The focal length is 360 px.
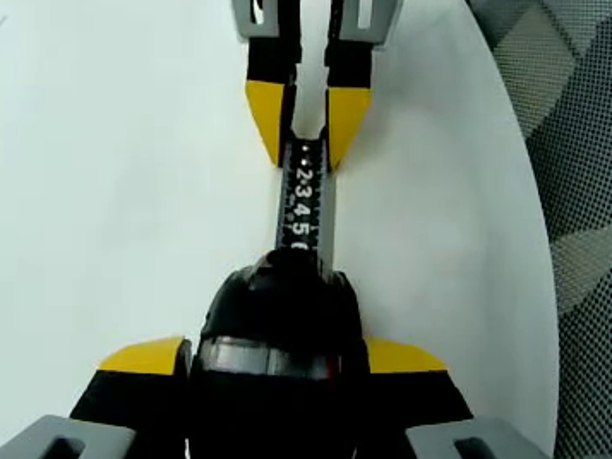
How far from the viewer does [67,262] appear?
0.18m

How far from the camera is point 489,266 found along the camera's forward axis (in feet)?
0.58

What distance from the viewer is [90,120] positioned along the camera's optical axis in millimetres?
219

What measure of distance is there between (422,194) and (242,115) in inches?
4.70

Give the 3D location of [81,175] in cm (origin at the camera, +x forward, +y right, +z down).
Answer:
(20.0, -14.4, -3.0)

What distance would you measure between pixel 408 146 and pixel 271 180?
84 millimetres

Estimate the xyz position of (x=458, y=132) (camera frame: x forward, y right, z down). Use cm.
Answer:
(21.1, 9.8, -5.9)

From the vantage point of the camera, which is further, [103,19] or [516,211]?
[103,19]

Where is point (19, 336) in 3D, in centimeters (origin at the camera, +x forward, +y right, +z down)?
(15.7, -16.3, 7.1)

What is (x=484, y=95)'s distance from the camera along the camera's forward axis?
22.5cm

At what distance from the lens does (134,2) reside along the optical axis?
284 millimetres

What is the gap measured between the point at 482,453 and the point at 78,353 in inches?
7.24

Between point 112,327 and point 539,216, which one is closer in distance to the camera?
point 112,327

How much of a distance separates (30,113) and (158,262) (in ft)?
0.63

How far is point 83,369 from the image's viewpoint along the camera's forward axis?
0.15 metres

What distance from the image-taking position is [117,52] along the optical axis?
0.25 meters

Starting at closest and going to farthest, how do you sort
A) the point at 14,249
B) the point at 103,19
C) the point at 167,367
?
the point at 167,367
the point at 14,249
the point at 103,19

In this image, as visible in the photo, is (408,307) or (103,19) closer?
(408,307)

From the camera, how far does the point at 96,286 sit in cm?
17.2

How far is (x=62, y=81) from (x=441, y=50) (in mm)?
316

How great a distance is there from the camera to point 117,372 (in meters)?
0.08

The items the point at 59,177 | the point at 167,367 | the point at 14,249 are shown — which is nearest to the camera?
the point at 167,367

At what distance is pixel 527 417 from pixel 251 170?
206 millimetres
